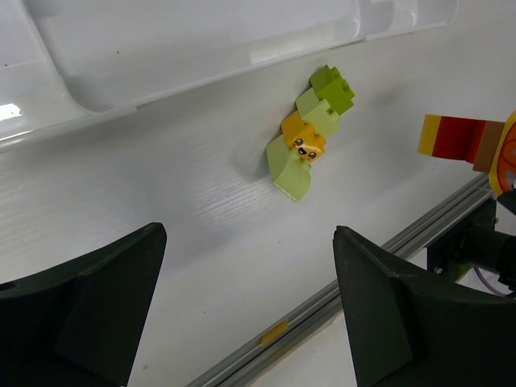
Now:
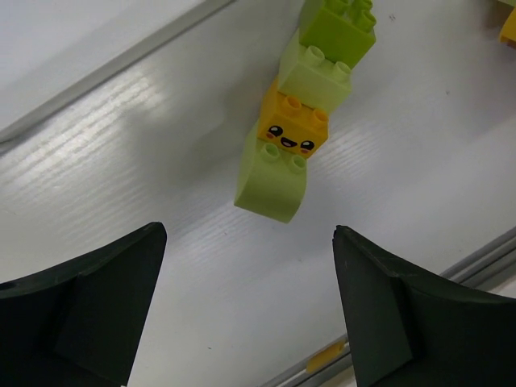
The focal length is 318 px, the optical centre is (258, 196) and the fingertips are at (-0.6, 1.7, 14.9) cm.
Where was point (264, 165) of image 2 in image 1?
[291, 161]
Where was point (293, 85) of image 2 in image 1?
[312, 118]
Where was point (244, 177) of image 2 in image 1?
[279, 166]
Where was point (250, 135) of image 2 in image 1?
[272, 143]
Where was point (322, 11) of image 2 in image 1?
[334, 82]
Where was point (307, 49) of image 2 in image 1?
[322, 100]
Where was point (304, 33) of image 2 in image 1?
[320, 91]
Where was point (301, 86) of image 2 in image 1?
[316, 120]
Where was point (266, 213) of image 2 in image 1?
[289, 191]
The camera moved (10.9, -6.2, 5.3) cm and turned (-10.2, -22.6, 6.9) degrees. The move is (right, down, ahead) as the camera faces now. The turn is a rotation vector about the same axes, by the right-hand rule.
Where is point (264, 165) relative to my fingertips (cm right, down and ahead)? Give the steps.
Match in image 1: (291, 161)
Lens distortion: small
With the camera's turn undone = (291, 161) rotated by (10.2, 22.6, -6.9) degrees = (426, 80)
Parallax in x = 426 − 264 = 162 px
Pixels from centre = 426 − 258 = 168 px
Depth = (focal length × move right − pixels from centre × move ahead) / parallax = (318 × 10.9 − 168 × 5.3) / 162 = (3466.2 − 890.4) / 162 = 2575.8 / 162 = 15.9 cm
Right of the camera = (x − centre x) × depth / focal length = (264 − 258) × 15.9 / 318 = 0.3 cm
Down from the camera = (y − centre y) × depth / focal length = (165 − 196) × 15.9 / 318 = -1.6 cm
Offset = (right, down, depth) − fingertips = (0.3, -1.6, 15.9) − (-0.6, 1.7, 14.9) = (0.9, -3.3, 1.0) cm
Would the fingertips close on that exact spot? no
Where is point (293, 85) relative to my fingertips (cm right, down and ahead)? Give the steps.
Match in image 1: (312, 118)
Lens distortion: small
With the camera's turn undone = (312, 118) rotated by (10.2, 22.6, -6.9) degrees = (451, 19)
Parallax in x = 451 − 293 = 158 px
Pixels from centre = 451 − 258 = 193 px
Depth = (focal length × move right − pixels from centre × move ahead) / parallax = (318 × 10.9 − 193 × 5.3) / 158 = (3466.2 − 1022.9) / 158 = 2443.3 / 158 = 15.5 cm
Right of the camera = (x − centre x) × depth / focal length = (293 − 258) × 15.5 / 318 = 1.7 cm
Down from the camera = (y − centre y) × depth / focal length = (85 − 196) × 15.5 / 318 = -5.4 cm
Offset = (right, down, depth) − fingertips = (1.7, -5.4, 15.5) − (-0.6, 1.7, 14.9) = (2.3, -7.1, 0.6) cm
Would the fingertips close on that exact spot? no
